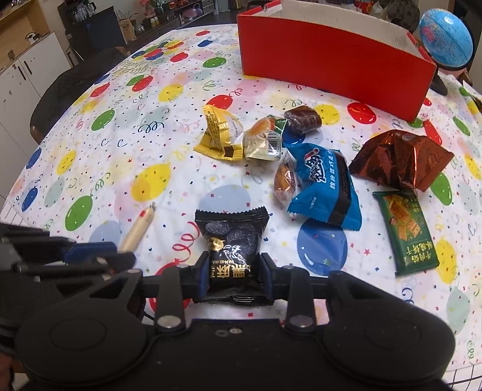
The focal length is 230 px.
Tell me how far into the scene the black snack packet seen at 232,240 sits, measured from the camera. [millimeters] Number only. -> 140
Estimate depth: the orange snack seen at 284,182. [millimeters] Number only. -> 192
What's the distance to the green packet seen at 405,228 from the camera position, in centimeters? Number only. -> 16
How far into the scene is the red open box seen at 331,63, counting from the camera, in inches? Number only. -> 9
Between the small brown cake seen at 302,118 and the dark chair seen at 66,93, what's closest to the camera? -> small brown cake
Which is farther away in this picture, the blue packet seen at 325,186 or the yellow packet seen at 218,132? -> yellow packet
